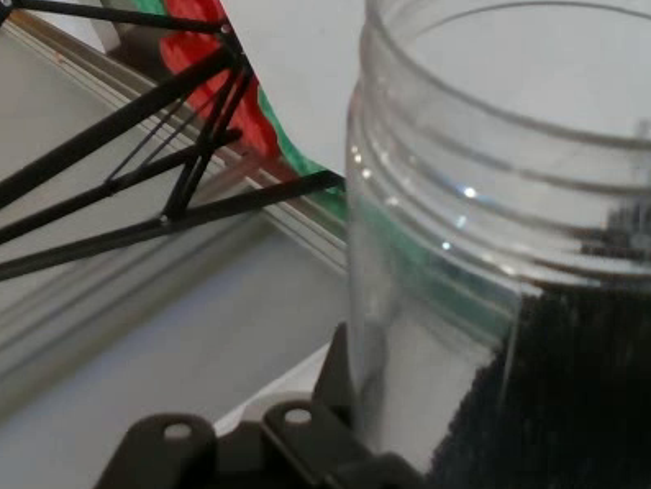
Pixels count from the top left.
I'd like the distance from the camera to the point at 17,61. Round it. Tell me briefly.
Roughly 225 cm.

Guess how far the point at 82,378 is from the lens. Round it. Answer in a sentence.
The point at 82,378 sits about 105 cm away.

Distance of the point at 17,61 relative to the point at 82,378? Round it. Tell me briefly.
roughly 140 cm

